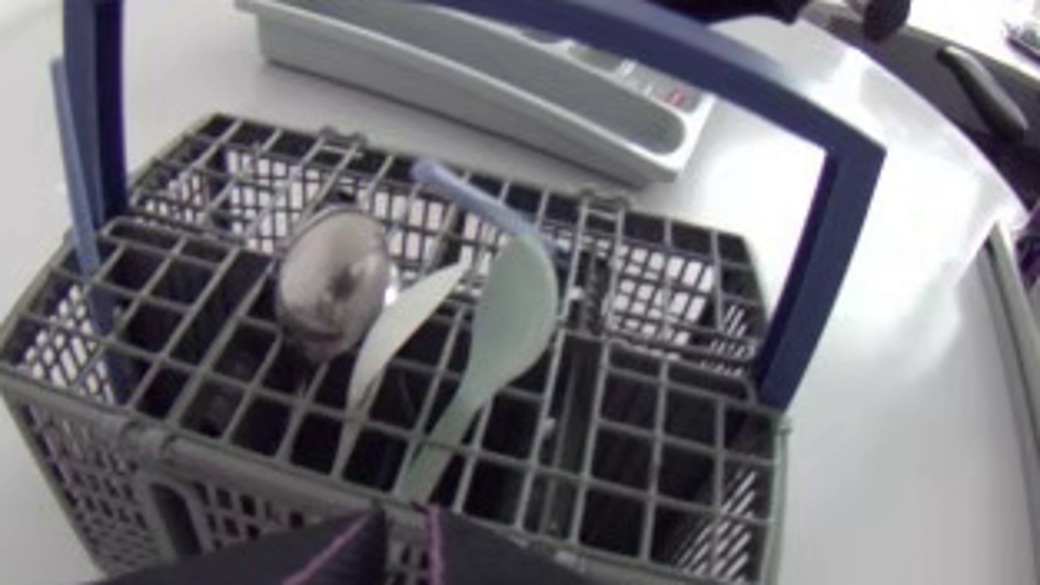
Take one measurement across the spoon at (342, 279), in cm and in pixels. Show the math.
True size: about 3.3 cm
Endpoints: (277, 301), (394, 262)
Size in the image = sqrt((394 - 277)^2 + (301 - 262)^2) = 123 px
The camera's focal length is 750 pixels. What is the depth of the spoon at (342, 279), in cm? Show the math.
Distance = focal length * true size / size in the image = 750 * 3.3 / 123 = 20.1 cm
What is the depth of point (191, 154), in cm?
25.9
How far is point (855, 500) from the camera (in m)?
0.33
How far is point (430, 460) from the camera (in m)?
0.18
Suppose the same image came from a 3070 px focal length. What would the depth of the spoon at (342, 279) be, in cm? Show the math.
Distance = focal length * true size / size in the image = 3070 * 3.3 / 123 = 82.4 cm
